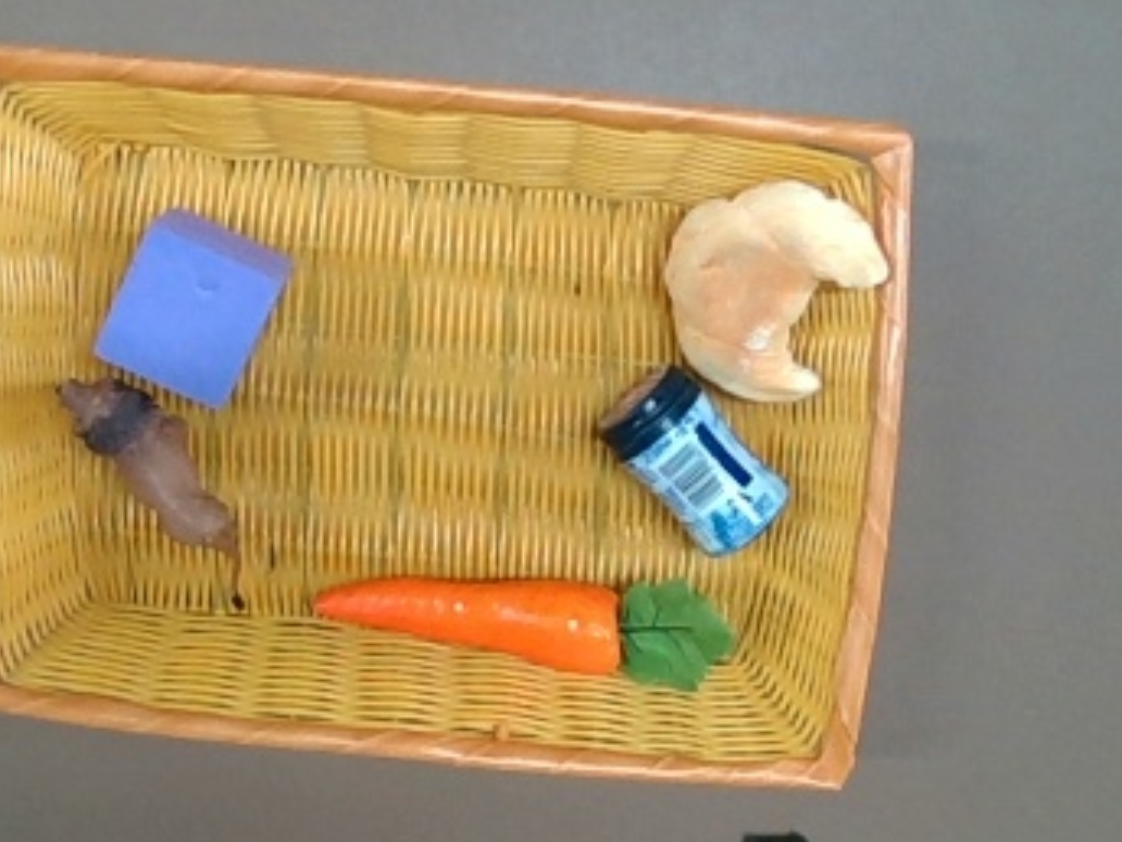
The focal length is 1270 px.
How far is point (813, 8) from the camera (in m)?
0.559
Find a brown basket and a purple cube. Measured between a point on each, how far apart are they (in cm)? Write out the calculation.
Brown basket: at (474, 236), depth: about 57.0 cm
Purple cube: at (194, 308), depth: about 51.9 cm
Difference in the image plane: about 12.1 cm
Depth difference = 57.0 - 51.9 = 5.1 cm
Distance = sqrt(difference in the image plane^2 + depth difference^2) = sqrt(12.1^2 + 5.1^2) = 13.1 cm
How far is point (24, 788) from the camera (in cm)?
61.6
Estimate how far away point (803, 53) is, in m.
0.561
